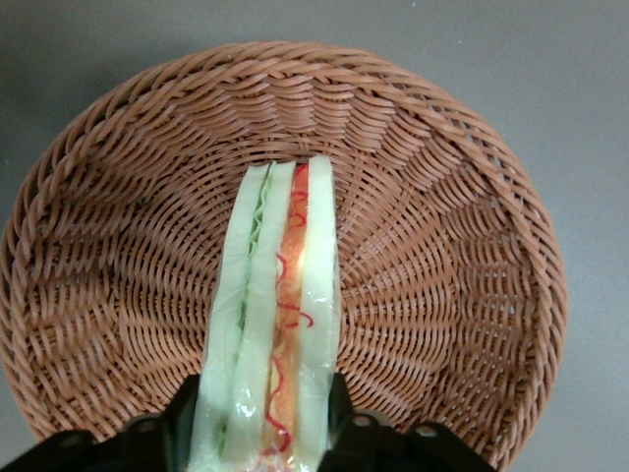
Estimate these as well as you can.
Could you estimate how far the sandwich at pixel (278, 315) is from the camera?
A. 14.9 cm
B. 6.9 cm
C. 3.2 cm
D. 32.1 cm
A.
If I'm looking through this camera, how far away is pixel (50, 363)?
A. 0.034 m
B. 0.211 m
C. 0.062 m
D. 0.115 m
B.
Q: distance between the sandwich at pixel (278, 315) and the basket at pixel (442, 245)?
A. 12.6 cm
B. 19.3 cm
A.
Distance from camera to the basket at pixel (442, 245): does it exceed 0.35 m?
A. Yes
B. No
B.
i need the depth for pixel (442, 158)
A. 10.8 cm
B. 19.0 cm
B.
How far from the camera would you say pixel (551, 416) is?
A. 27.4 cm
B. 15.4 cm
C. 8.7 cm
A.
